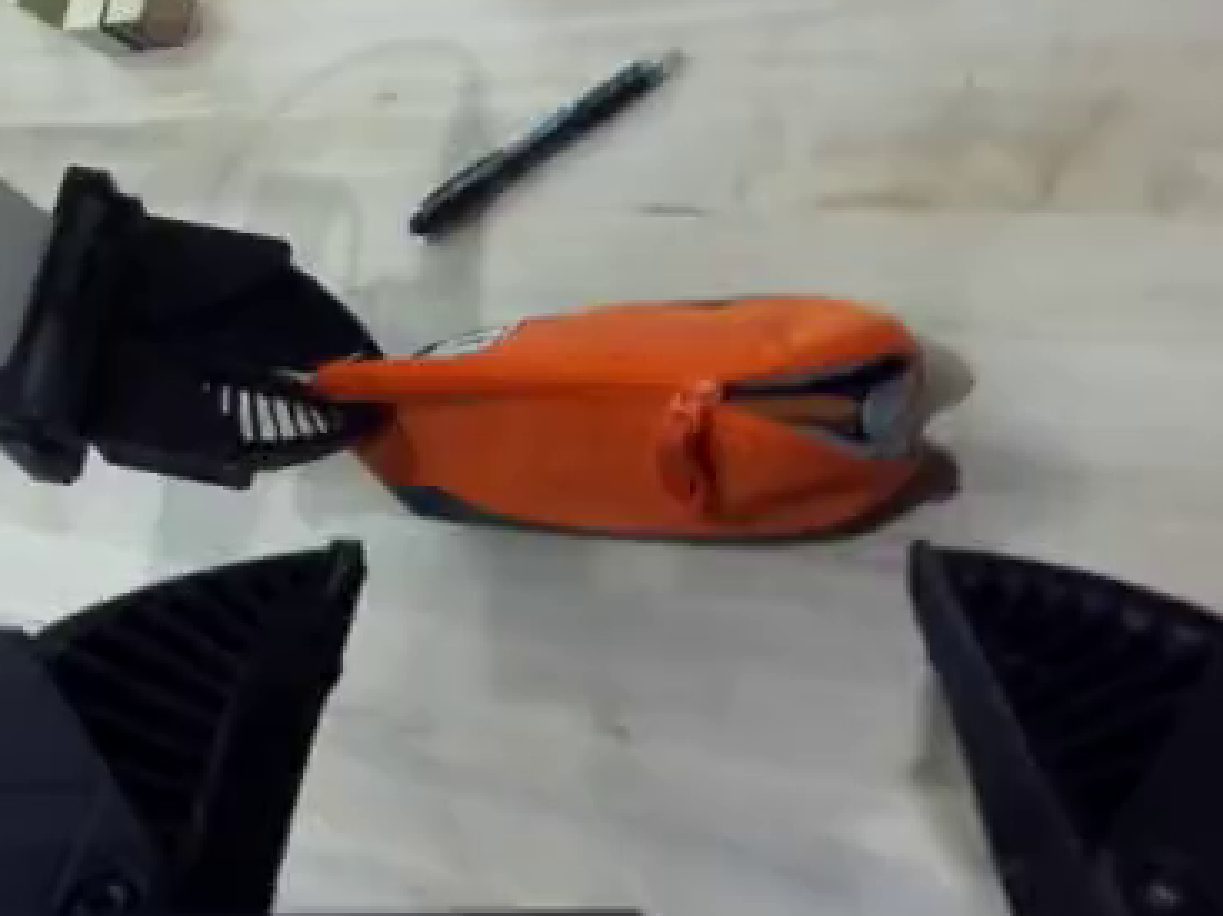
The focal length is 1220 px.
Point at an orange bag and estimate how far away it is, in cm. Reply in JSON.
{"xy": [694, 421], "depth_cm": 37.2}
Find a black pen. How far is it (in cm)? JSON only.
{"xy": [481, 184], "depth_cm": 53.8}
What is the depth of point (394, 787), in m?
0.51
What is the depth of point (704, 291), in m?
0.48
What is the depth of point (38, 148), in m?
0.71
